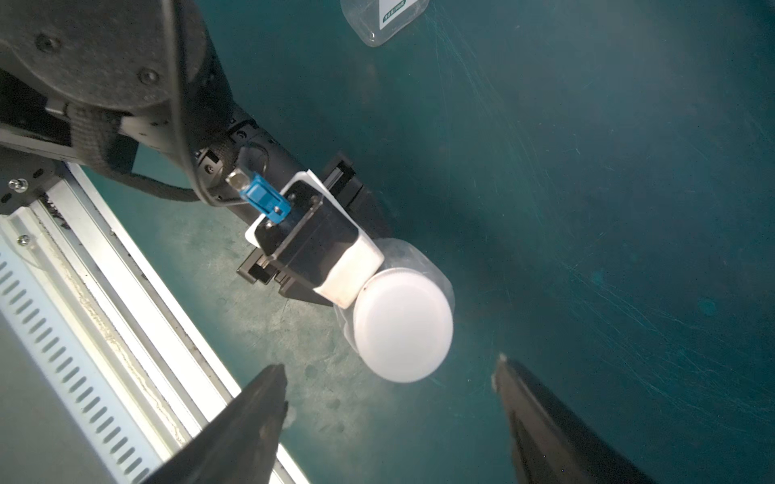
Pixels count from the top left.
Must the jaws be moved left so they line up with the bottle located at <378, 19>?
Yep

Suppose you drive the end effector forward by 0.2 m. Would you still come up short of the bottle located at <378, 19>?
Yep

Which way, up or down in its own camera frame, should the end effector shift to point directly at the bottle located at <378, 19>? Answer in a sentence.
Seen from the hand camera, aiming at the bottle located at <378, 19> calls for a shift up.

